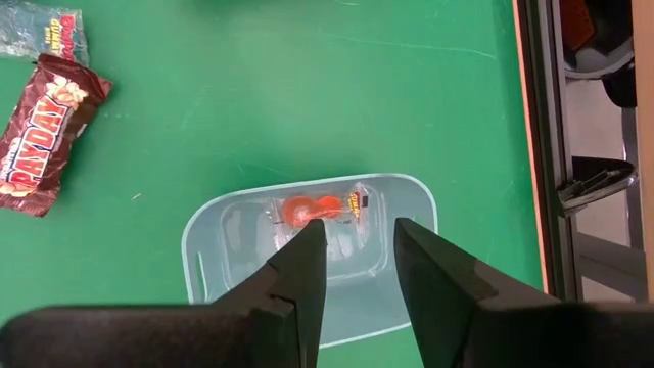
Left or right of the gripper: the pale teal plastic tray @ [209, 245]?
left
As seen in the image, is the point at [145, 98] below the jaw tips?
no
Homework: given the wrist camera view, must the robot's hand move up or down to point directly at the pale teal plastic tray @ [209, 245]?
down
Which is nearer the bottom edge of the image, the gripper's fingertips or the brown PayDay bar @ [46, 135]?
the gripper's fingertips
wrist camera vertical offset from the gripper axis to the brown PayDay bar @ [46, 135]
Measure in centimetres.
up by 1.5 centimeters
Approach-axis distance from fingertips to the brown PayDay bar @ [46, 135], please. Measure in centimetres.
approximately 9.1 centimeters
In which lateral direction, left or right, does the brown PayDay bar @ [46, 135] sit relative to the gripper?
left
